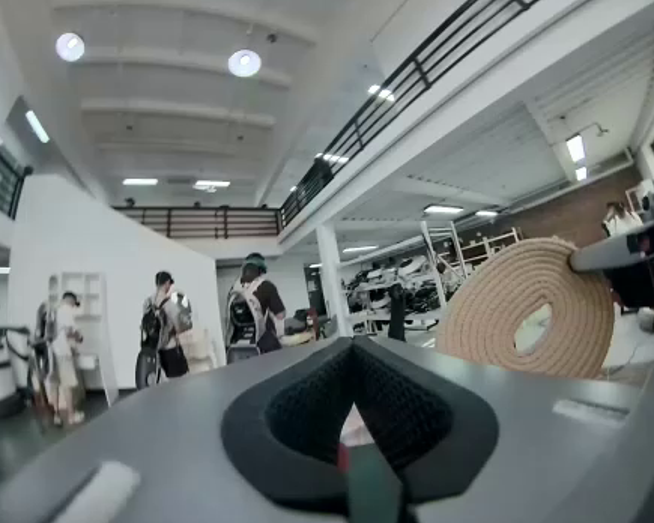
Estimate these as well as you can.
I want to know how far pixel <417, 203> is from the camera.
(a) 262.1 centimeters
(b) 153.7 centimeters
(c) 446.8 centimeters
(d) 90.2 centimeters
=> (c) 446.8 centimeters
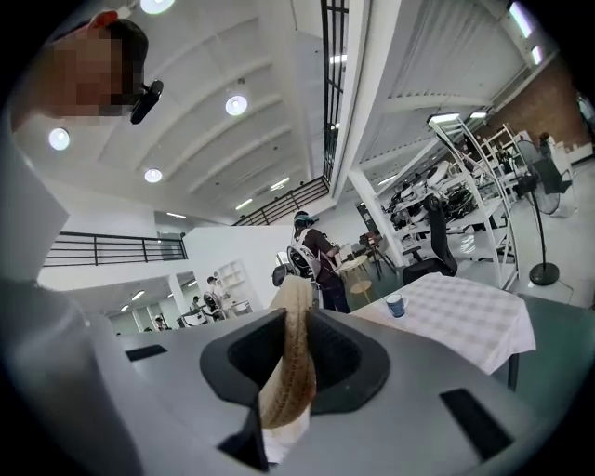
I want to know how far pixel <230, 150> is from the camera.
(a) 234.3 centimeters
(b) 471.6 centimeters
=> (b) 471.6 centimeters
